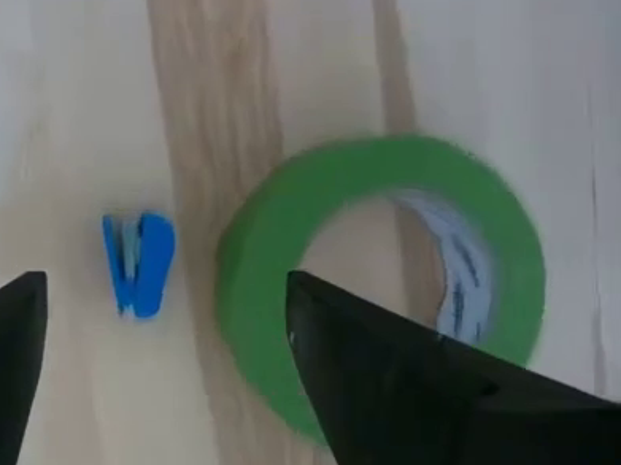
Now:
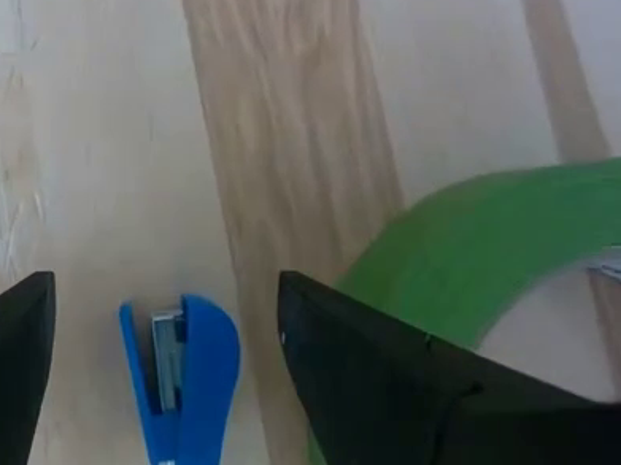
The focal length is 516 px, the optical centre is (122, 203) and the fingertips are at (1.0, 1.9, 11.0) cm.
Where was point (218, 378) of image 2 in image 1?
[160, 258]
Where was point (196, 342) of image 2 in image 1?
[148, 239]
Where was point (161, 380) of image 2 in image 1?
[126, 259]
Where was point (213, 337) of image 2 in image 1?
[159, 236]
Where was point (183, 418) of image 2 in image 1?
[139, 282]
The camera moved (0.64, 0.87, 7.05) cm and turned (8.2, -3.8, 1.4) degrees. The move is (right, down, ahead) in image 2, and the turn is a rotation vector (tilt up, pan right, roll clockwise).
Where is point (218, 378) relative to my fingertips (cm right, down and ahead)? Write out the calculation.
Match in image 1: (160, 258)
Lens distortion: small
Corrected for the turn = (160, 258) rotated by (-8.2, 3.8, -1.4) degrees = (198, 334)
Parallax in y = 334 - 378 = -44 px
Pixels from centre = 334 - 203 = 131 px
Depth = (focal length * move down - pixels from centre * move ahead) / parallax = (516 * 0.87 - 131 * 7.05) / (-44) = (448.92 - 923.55) / (-44) = -474.63 / (-44) = 10.8 cm
Right of the camera = (x - centre x) * depth / focal length = (218 - 122) * 10.8 / 516 = 2.0 cm
Down from the camera = (y - centre y) * depth / focal length = (378 - 203) * 10.8 / 516 = 3.7 cm
Offset = (right, down, depth) - fingertips = (2.0, 3.7, 10.8) - (1.0, 1.9, 11.0) = (1.0, 1.8, -0.2) cm
Would the fingertips close on that exact spot? maybe
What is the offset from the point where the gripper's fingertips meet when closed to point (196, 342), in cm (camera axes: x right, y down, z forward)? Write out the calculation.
Match in image 1: (148, 239)
Lens distortion: small
Corrected for the turn = (148, 239) rotated by (-8.2, 3.8, -1.4) degrees = (185, 314)
Parallax in y = 314 - 342 = -28 px
Pixels from centre = 314 - 203 = 111 px
Depth = (focal length * move down - pixels from centre * move ahead) / parallax = (516 * 0.87 - 111 * 7.05) / (-28) = (448.92 - 782.55) / (-28) = -333.63 / (-28) = 11.9 cm
Right of the camera = (x - centre x) * depth / focal length = (196 - 122) * 11.9 / 516 = 1.7 cm
Down from the camera = (y - centre y) * depth / focal length = (342 - 203) * 11.9 / 516 = 3.2 cm
Offset = (right, down, depth) - fingertips = (1.7, 3.2, 11.9) - (1.0, 1.9, 11.0) = (0.7, 1.3, 0.9) cm
Would the fingertips close on that exact spot? maybe
